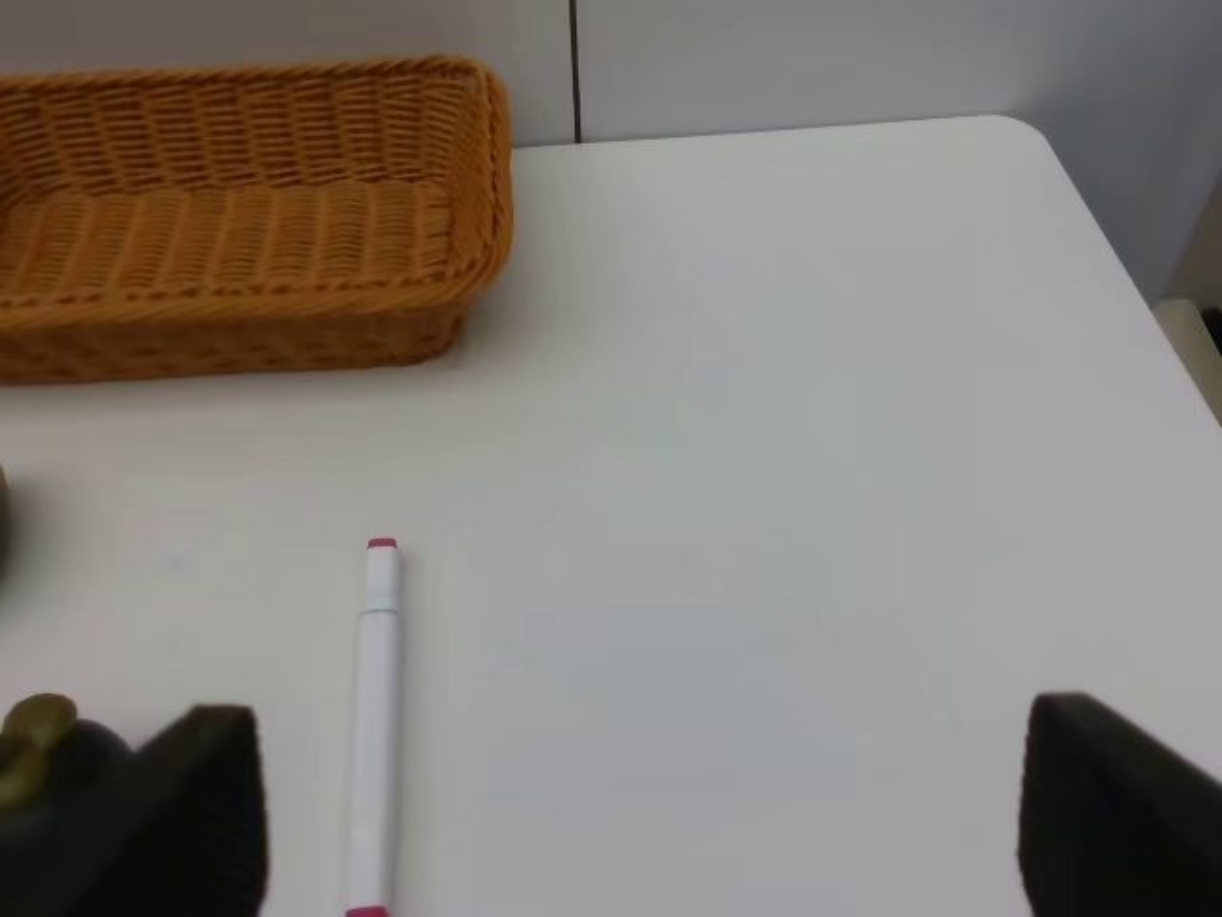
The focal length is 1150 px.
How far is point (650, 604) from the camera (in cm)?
45.2
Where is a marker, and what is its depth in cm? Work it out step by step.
Pixel: (373, 726)
Edge pixels: (352, 726), (401, 728)
Apparent size = sqrt((401 - 352)^2 + (728 - 726)^2) = 49 px
Physical size: about 1.7 cm
Distance = focal length * physical size / apparent size = 1150 * 1.7 / 49 = 39.9 cm
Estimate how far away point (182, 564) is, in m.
0.47
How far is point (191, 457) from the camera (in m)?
0.52
